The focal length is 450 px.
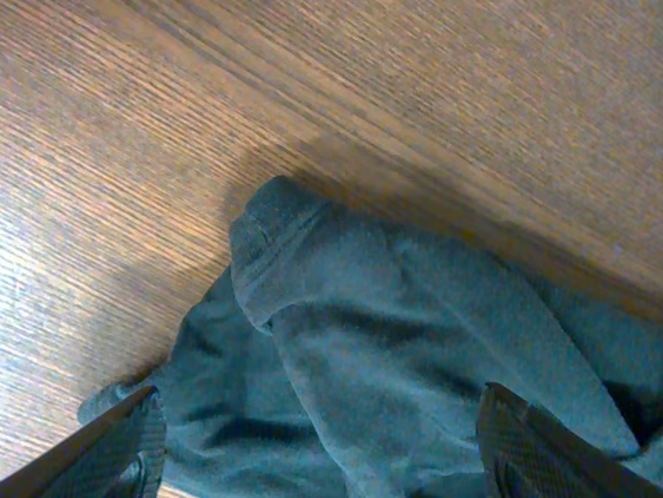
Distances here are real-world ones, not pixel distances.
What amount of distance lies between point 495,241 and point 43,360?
0.662 ft

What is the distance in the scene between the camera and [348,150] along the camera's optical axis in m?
0.190

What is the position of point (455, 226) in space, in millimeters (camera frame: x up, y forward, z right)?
(10, 202, 55)

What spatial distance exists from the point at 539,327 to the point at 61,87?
0.726 feet

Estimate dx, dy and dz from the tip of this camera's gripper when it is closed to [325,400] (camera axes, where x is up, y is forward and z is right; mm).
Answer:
(-31, 97, 0)

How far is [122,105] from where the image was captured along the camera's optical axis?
174 millimetres

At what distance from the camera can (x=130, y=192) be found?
0.586 ft

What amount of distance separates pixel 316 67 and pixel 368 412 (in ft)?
0.488

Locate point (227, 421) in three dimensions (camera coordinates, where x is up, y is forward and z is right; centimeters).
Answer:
(-7.4, 19.2, -4.5)

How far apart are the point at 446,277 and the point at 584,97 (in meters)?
0.104

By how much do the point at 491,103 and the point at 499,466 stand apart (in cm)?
15.7

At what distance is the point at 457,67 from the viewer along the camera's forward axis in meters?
0.192

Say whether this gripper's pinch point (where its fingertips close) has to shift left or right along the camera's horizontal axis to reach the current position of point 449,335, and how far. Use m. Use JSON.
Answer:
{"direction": "right", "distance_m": 0.054}

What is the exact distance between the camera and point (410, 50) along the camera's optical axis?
0.616 ft

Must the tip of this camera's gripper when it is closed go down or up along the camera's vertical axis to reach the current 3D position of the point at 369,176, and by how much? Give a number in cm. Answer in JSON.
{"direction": "up", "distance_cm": 6.5}

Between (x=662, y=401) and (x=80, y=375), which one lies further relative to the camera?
(x=662, y=401)

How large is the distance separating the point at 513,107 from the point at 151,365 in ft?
0.634

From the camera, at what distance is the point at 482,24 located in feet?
0.626

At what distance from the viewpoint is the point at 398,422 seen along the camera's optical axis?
0.202 metres

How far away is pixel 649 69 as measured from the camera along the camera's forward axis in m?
0.205

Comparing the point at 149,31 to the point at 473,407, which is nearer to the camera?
the point at 149,31

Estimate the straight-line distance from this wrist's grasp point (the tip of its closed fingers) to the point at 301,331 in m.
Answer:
0.094

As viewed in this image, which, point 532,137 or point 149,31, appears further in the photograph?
point 532,137

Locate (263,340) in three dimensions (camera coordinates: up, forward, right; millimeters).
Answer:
(-39, 192, -29)

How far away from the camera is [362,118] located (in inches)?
7.44
